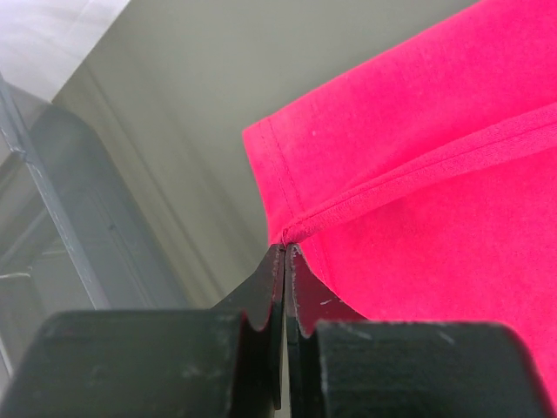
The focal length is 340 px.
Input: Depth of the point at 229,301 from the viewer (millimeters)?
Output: 86
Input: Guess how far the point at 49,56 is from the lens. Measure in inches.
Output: 10.8
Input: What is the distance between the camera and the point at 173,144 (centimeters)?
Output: 25.1
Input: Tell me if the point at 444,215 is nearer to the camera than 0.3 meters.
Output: Yes
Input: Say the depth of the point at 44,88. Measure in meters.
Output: 0.293
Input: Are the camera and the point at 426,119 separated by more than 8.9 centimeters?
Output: Yes
